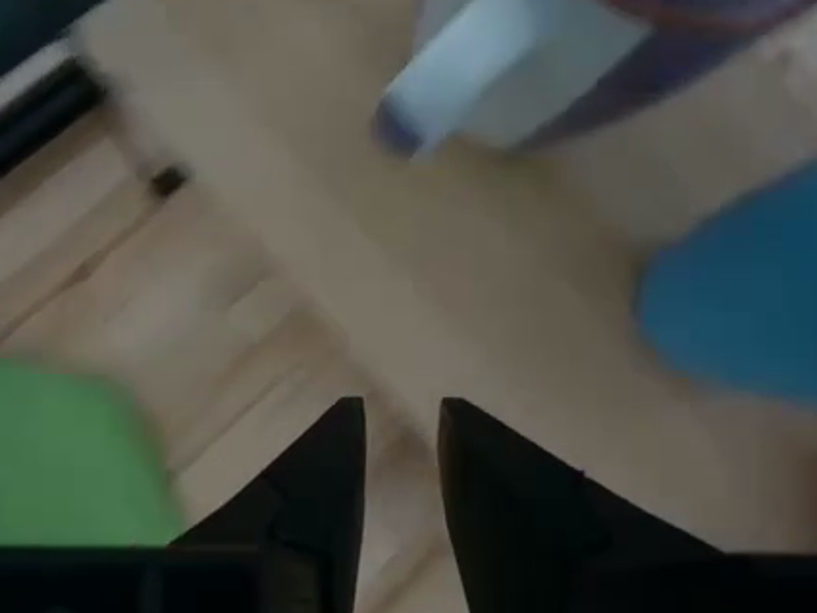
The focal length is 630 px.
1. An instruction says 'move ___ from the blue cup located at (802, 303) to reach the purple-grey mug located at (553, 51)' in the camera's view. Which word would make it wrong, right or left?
Right
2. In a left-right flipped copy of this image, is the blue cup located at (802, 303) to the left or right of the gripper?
Left
